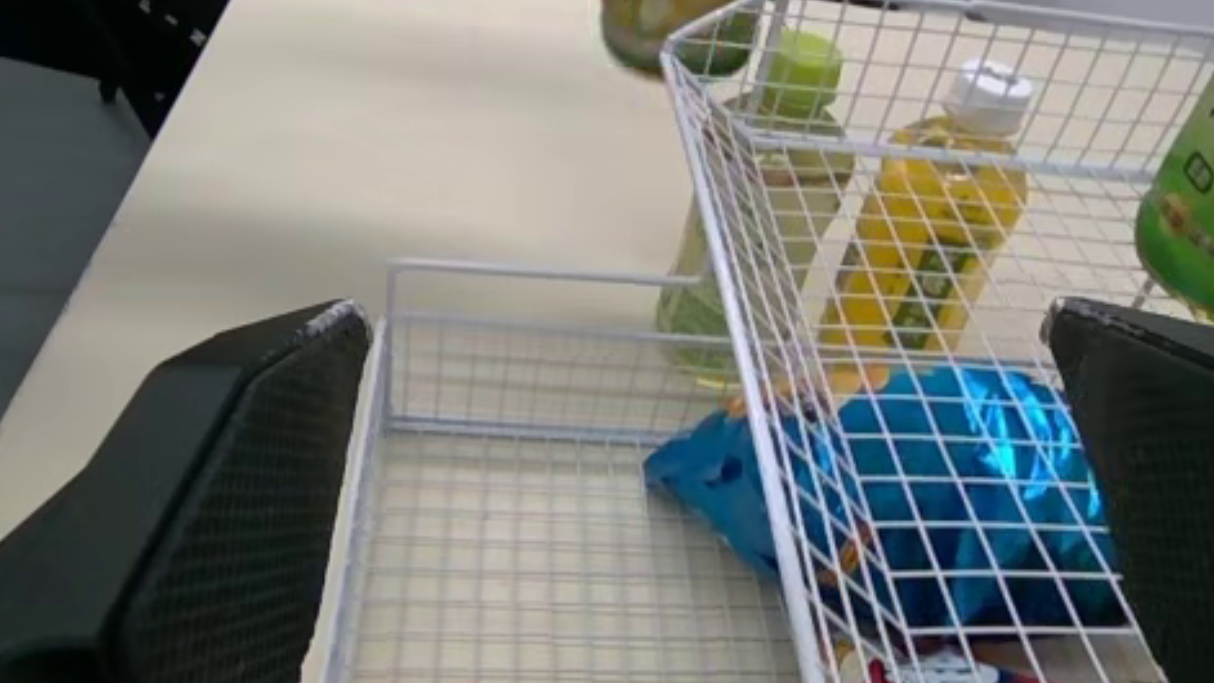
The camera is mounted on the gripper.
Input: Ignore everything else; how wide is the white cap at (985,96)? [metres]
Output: 0.03 m
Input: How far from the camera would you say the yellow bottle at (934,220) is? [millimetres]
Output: 390 mm
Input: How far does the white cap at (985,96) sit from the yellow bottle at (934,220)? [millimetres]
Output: 50 mm
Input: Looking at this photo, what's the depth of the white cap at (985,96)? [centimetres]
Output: 38 cm
